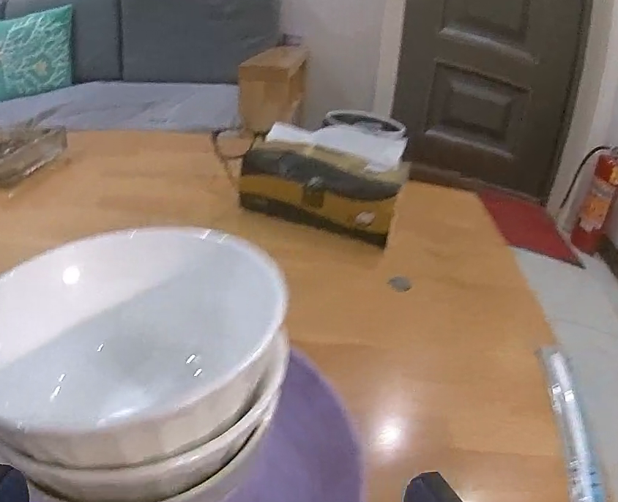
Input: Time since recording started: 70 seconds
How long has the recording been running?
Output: The recording has been running for 70 seconds.
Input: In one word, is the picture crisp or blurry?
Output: Blurry
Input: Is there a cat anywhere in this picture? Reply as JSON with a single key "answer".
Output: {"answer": "no"}
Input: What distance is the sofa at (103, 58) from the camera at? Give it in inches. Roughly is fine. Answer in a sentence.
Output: The sofa at (103, 58) appears at a camera distance of 62 inches.
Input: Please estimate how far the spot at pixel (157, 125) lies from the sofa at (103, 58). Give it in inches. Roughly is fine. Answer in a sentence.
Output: As the crow flies, the spot at pixel (157, 125) to the sofa at (103, 58) is 29 inches.
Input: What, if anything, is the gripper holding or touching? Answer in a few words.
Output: Nothing that can be seen
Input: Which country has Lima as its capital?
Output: Lima is the capital of Peru.
